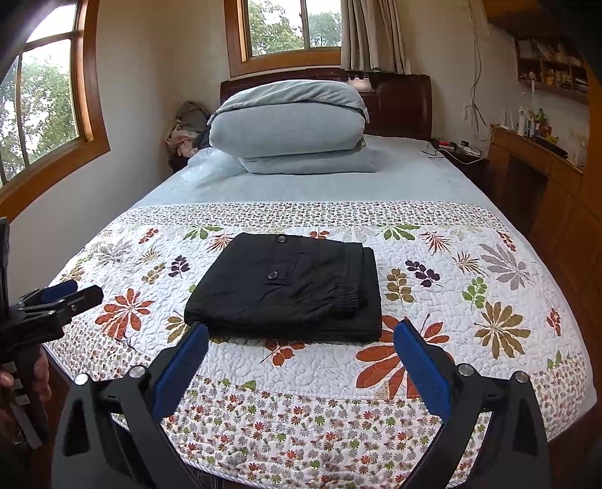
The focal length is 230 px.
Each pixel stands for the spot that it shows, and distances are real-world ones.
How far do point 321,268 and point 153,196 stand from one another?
48.43 inches

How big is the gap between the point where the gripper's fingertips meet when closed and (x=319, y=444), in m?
0.24

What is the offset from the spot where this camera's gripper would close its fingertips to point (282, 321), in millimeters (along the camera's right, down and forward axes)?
(-31, 64, 232)

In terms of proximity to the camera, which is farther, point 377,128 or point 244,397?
point 377,128

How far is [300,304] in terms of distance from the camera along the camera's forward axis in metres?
0.39

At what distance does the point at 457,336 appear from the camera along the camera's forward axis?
0.34 meters

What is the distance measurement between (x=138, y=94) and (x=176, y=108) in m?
0.67

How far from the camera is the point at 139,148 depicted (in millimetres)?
1663

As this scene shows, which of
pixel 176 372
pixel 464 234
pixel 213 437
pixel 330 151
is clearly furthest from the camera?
pixel 330 151

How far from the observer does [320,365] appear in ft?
1.10

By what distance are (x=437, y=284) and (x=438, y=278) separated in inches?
0.77

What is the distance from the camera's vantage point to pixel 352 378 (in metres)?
0.31

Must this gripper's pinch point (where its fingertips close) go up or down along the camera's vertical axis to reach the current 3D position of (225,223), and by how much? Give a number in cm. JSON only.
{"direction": "up", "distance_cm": 16.1}

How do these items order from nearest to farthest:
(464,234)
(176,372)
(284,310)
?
(176,372), (284,310), (464,234)

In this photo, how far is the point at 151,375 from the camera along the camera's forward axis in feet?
0.22

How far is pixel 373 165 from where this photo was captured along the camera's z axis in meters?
1.14

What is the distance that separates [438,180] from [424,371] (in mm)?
1192

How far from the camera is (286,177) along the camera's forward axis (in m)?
1.12

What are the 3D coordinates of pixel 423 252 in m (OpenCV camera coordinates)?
(0.319, -0.017, 0.546)

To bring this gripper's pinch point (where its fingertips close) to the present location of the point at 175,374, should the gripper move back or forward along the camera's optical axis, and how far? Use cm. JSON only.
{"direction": "back", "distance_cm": 5.4}

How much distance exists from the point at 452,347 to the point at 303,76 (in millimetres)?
2420

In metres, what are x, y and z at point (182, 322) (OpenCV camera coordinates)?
(-0.255, 0.136, 0.437)

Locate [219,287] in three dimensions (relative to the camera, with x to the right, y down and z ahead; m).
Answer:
(-0.161, 0.056, 0.436)

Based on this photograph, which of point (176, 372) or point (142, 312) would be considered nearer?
point (176, 372)

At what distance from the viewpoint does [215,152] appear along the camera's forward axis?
4.384 ft

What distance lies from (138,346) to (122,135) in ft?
6.70

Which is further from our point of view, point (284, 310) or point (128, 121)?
point (128, 121)
